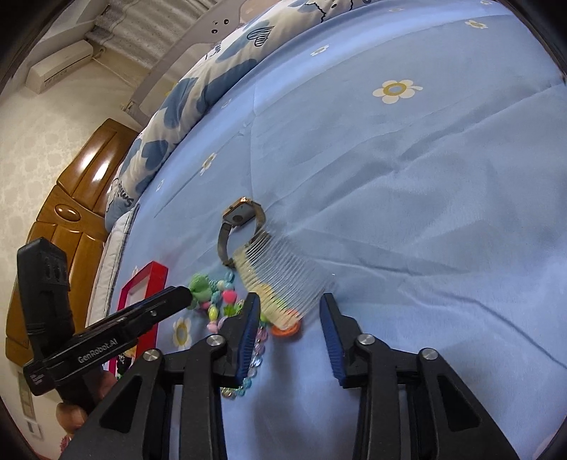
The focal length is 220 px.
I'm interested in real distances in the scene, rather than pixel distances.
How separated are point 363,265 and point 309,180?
90 mm

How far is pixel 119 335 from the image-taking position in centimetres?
9.4

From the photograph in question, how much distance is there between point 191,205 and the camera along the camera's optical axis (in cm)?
32.5

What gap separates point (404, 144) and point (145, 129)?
1088 millimetres

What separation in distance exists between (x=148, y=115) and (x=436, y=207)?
191.0cm

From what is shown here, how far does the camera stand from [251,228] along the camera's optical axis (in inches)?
7.92

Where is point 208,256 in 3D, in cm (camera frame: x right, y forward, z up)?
(-8.8, 22.7, -1.5)

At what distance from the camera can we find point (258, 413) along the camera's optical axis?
109 millimetres

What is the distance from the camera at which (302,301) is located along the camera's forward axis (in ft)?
0.432

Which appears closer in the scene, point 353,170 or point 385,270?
point 385,270

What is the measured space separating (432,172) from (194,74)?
891 mm

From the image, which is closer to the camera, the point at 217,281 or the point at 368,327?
the point at 368,327

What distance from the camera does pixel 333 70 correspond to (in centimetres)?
24.3

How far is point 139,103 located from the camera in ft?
3.653

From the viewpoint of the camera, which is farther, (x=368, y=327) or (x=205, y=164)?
(x=205, y=164)

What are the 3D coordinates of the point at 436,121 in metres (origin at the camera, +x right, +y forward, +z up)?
(0.113, 0.118, 0.092)

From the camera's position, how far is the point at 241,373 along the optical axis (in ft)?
0.228

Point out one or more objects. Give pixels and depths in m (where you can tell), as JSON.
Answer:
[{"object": "comb", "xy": [283, 283], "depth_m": 0.147}, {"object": "beads", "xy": [228, 297], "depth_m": 0.171}, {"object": "hair tie", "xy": [199, 289]}, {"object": "watch", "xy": [240, 211], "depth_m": 0.202}]
